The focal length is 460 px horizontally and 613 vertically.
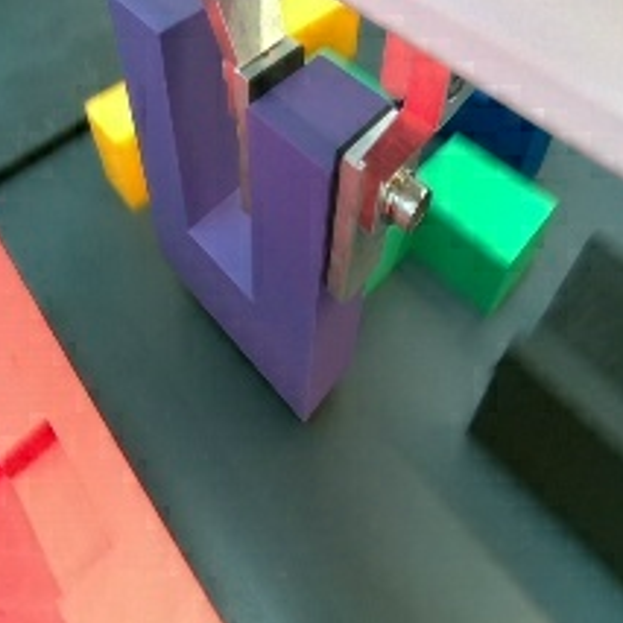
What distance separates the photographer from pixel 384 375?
8.55 inches

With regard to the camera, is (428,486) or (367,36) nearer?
(428,486)

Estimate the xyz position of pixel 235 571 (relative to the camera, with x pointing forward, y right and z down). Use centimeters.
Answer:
(17.1, -2.9, 7.5)

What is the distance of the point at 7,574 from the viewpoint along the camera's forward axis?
0.517 ft

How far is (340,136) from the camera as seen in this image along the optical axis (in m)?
0.125

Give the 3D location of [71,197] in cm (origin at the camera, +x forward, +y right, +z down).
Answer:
(27.0, -14.7, -5.2)

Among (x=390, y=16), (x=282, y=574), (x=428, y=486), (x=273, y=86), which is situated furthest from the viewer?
(x=428, y=486)

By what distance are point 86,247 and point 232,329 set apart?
10.7 centimetres

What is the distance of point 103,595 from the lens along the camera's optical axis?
4.55 inches

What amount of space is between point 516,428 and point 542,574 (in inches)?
1.65

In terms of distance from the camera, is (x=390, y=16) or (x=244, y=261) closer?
(x=390, y=16)

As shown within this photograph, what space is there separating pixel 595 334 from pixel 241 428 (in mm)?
162

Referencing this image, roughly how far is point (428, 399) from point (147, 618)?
140mm

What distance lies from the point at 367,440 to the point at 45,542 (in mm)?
126

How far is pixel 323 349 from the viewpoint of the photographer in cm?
17.2

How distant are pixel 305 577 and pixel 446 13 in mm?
151

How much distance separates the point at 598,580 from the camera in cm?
17.8

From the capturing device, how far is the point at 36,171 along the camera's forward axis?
11.02 inches

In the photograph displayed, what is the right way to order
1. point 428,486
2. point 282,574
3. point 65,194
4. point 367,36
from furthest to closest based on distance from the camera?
point 367,36
point 65,194
point 428,486
point 282,574

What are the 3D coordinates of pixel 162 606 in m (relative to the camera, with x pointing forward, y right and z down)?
(0.115, -0.039, 0.058)

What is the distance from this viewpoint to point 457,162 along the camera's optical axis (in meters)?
0.248

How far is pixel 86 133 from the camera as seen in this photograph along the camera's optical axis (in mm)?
301

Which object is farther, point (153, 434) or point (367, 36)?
point (367, 36)
